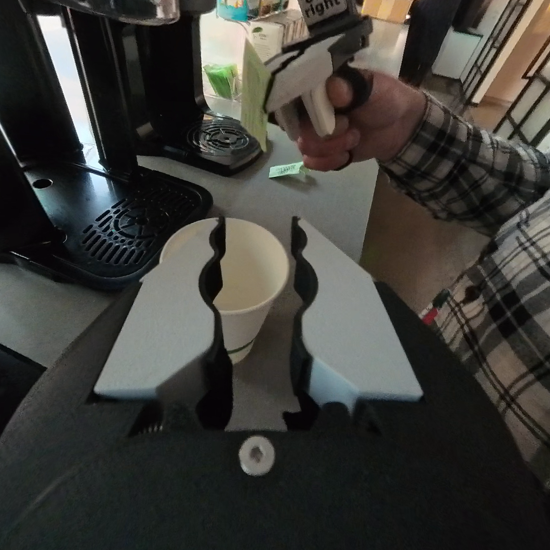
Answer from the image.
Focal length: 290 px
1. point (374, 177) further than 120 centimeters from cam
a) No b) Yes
a) No
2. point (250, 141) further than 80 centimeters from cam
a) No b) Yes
a) No
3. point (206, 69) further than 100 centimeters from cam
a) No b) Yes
a) No
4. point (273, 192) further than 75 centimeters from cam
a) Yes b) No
b) No
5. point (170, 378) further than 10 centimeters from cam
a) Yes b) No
b) No
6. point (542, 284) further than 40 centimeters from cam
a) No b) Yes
a) No
